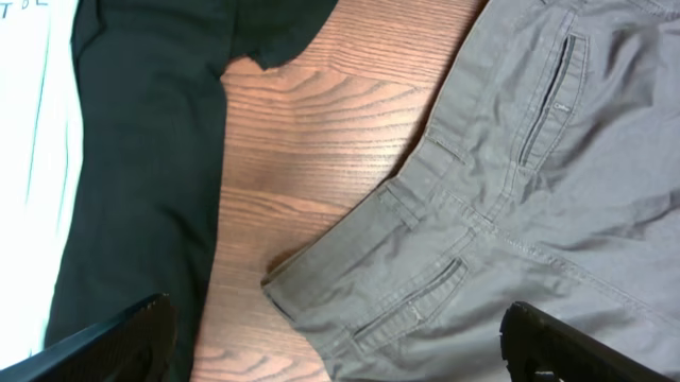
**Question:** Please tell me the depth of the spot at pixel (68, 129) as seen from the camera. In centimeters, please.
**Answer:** It's about 29.8 centimeters away.

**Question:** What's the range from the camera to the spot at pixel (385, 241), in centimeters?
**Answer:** Depth: 33.7 centimeters.

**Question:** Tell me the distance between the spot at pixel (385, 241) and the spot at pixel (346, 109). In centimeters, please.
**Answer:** Around 13.2 centimeters, point to point.

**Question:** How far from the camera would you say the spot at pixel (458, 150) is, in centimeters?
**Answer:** 33.3 centimeters or so.

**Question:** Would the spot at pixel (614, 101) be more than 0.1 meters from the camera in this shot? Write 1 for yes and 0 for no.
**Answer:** 1

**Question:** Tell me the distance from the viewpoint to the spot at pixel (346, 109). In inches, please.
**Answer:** Estimated at 13.0 inches.

